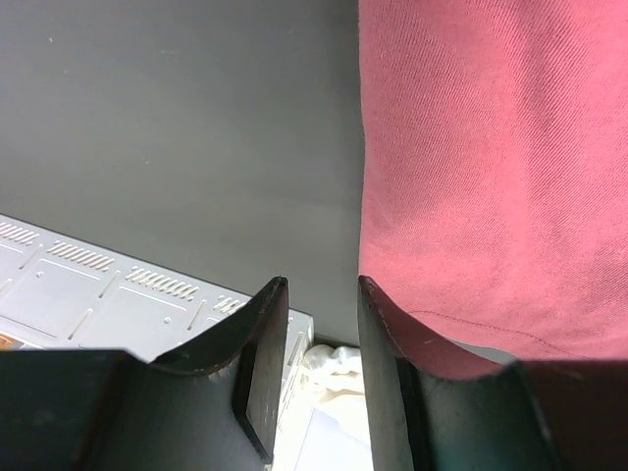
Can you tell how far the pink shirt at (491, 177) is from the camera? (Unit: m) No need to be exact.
Close to 0.13 m.

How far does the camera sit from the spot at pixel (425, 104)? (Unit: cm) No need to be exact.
Its depth is about 11 cm.

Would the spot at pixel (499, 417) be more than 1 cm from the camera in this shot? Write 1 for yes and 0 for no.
1

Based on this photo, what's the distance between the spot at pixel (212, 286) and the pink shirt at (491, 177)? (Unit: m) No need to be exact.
About 0.23 m.

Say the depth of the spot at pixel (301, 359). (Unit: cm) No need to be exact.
30 cm or so.

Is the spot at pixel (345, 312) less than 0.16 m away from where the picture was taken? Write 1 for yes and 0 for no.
0

